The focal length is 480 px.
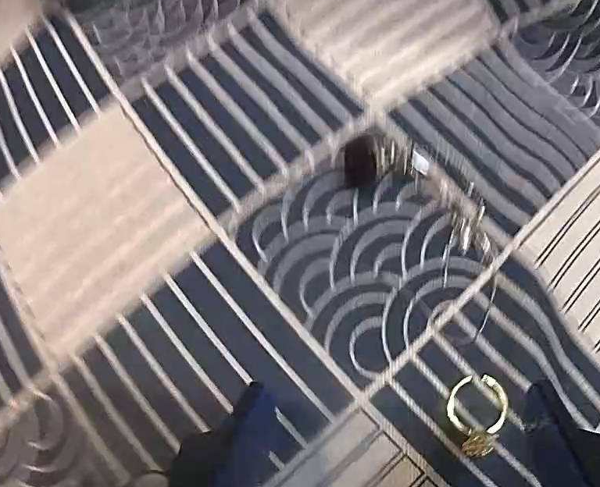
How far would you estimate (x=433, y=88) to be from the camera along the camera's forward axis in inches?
7.24

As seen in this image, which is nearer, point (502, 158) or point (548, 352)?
point (548, 352)

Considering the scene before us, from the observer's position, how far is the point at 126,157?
171 mm

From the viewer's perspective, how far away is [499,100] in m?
0.184

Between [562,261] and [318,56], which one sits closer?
[562,261]

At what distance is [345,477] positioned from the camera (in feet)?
0.444

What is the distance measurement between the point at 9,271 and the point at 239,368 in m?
0.095

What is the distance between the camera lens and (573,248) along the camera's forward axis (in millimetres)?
162

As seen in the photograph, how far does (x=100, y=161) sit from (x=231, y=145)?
0.169 feet

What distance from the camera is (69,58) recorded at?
18.5 cm

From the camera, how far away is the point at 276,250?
0.160 meters

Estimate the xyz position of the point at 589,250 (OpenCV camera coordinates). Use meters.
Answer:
(0.111, 0.002, 0.162)

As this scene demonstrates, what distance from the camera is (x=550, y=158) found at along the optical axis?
0.175 metres

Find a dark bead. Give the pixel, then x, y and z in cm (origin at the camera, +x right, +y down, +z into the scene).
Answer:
(362, 158), at (2.2, -3.1, 17.2)

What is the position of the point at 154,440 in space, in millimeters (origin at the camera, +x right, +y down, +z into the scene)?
(-48, 60, 138)

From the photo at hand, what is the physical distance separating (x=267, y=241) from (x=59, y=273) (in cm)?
7.6

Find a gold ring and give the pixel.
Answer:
(476, 414)

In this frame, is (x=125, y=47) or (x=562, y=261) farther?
(x=125, y=47)

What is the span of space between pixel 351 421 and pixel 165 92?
14.0 centimetres
